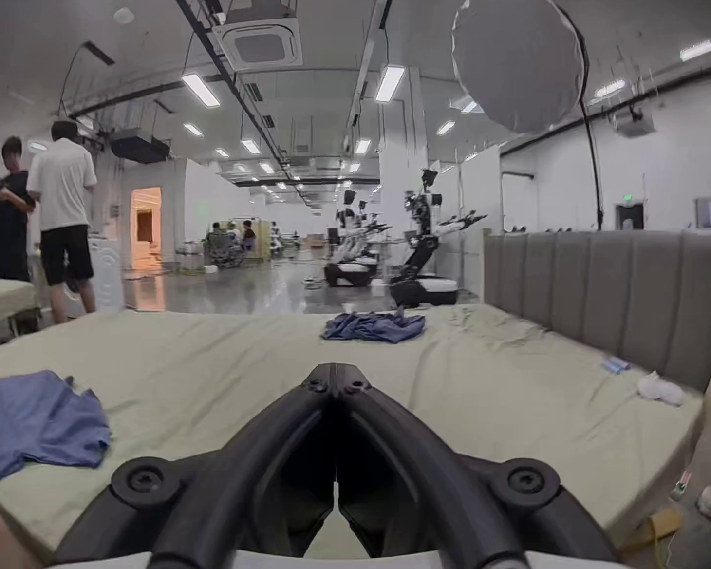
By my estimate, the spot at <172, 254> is 647.2 cm from the camera.
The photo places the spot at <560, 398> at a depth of 47.3 cm.
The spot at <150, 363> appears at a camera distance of 61.5 cm.
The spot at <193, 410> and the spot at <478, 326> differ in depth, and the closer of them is the spot at <193, 410>.
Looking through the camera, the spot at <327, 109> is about 765.9 cm away.
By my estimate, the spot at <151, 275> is 541.6 cm from the camera.
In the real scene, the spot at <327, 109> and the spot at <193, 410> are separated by 928.4 cm, point to point.
